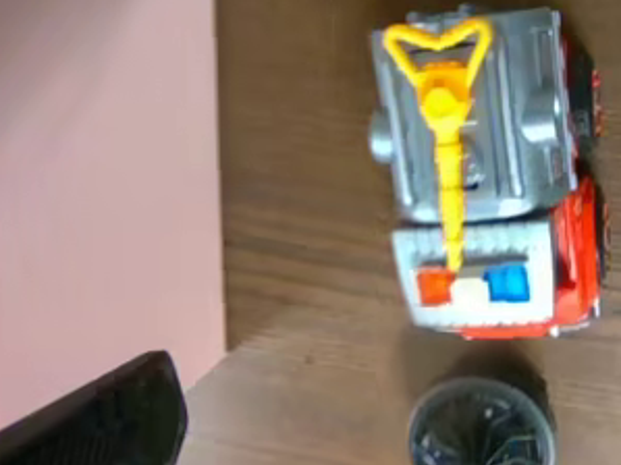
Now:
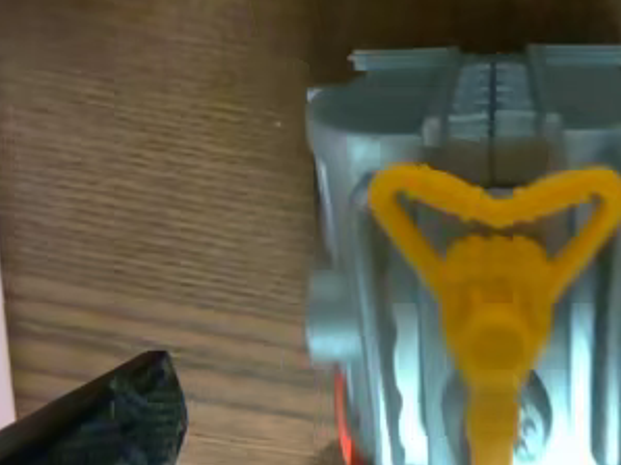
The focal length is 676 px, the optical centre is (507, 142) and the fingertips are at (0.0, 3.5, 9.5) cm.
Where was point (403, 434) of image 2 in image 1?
[415, 187]
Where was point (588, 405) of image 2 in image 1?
[509, 169]
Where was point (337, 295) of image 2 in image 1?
[384, 120]
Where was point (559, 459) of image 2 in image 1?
[496, 202]
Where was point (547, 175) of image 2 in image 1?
[456, 25]
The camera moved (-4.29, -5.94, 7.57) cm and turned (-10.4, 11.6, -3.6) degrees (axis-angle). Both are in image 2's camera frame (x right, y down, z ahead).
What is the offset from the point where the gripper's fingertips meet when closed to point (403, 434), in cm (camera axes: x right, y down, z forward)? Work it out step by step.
Same point in image 1: (415, 187)
Lens distortion: small
Without the rotation = (415, 187) rotated by (10.4, -11.6, 3.6) degrees = (270, 52)
Shift in y = 52 - 434 = -382 px
Pixels from centre = 52 - 142 = -90 px
Depth = (focal length * move down - pixels from centre * move ahead) / shift = (676 * (-5.94) - (-90) * 7.57) / (-382) = (-4015.44 - (-681.3)) / (-382) = -3334.14 / (-382) = 8.7 cm
Right of the camera = (x - centre x) * depth / focal length = (403 - 507) * 8.7 / 676 = -1.3 cm
Down from the camera = (y - centre y) * depth / focal length = (434 - 142) * 8.7 / 676 = 3.8 cm
From the fingertips = (right, down, depth) - fingertips = (-1.3, 3.8, 8.7) - (0.0, 3.5, 9.5) = (-1.3, 0.3, -0.8) cm
Is that point where the fingertips would close? yes
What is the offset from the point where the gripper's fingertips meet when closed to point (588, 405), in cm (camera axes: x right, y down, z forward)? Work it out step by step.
Same point in image 1: (509, 169)
Lens distortion: small
Without the rotation = (509, 169) rotated by (10.4, -11.6, 3.6) degrees = (372, 40)
Shift in y = 40 - 405 = -365 px
Pixels from centre = 40 - 142 = -102 px
Depth = (focal length * move down - pixels from centre * move ahead) / shift = (676 * (-5.94) - (-102) * 7.57) / (-365) = (-4015.44 - (-772.14)) / (-365) = -3243.3 / (-365) = 8.9 cm
Right of the camera = (x - centre x) * depth / focal length = (588 - 507) * 8.9 / 676 = 1.1 cm
Down from the camera = (y - centre y) * depth / focal length = (405 - 142) * 8.9 / 676 = 3.5 cm
From the fingertips = (right, down, depth) - fingertips = (1.1, 3.5, 8.9) - (0.0, 3.5, 9.5) = (1.1, 0.0, -0.6) cm
Is that point where the fingertips would close? yes
